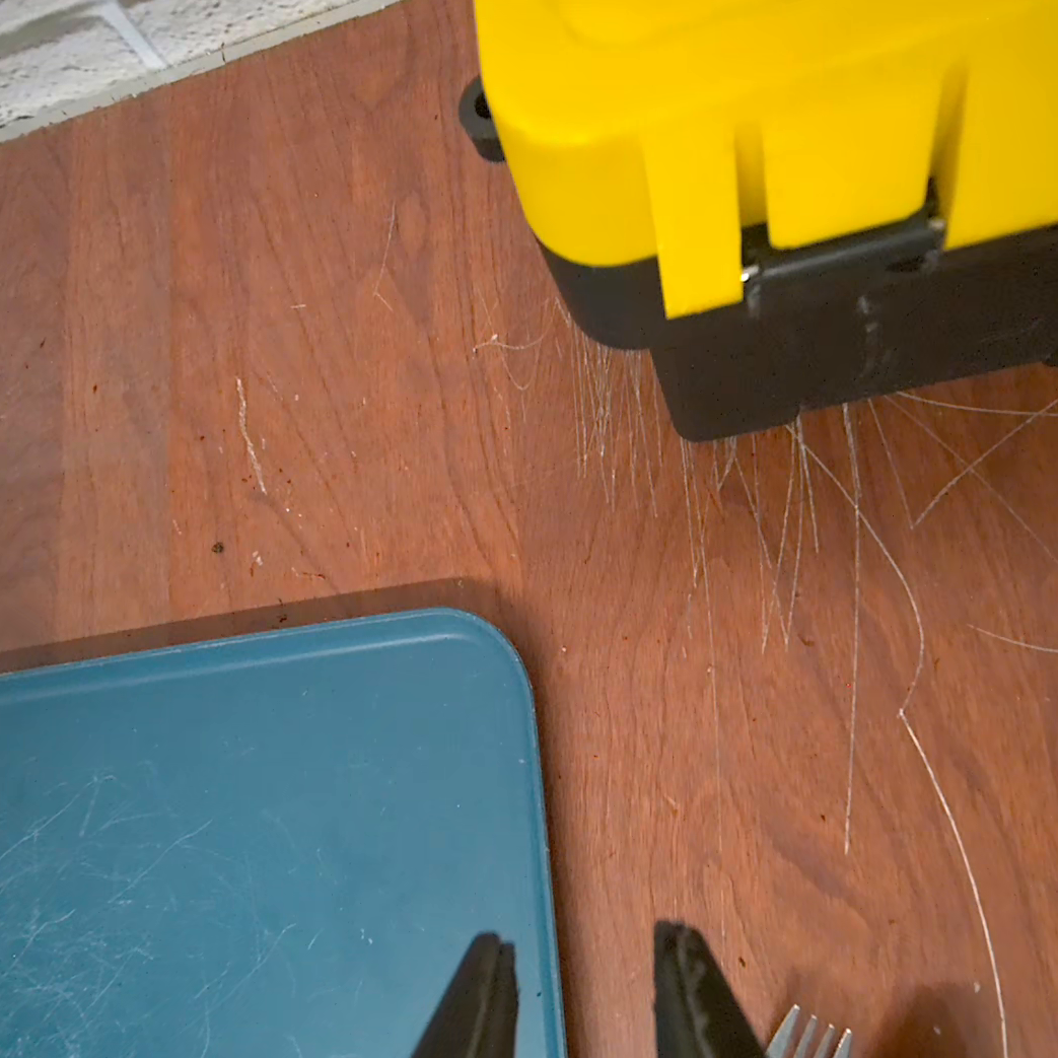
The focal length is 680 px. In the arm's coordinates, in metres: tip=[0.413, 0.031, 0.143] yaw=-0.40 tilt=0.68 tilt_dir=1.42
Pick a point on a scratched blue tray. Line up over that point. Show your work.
Scratched blue tray: at (160, 872)
Where the gripper would land: (683, 840)
Gap right in the image ≈ -0.196 m
Gap up in the image ≈ -0.018 m
Image right, in the arm's axes = (cos(yaw), sin(yaw)) = (cos(-0.40), sin(-0.40)) = (0.921, -0.389)
Image up, in the arm's axes = (-sin(yaw), cos(yaw)) = (0.389, 0.921)
Move = gap right * image right + gap up * image up = -0.196 * (0.921, -0.389) + (-0.018) * (0.389, 0.921) = (-0.188, 0.060) m
Target = tip + move = (0.413, 0.031) + (-0.188, 0.060) = (0.225, 0.091) m
Distance to move = sqrt((-0.188)^2 + 0.060^2) = 0.197 m
Lined up before the move (within 0.02 m)? 0.197 >= 0.02, so no
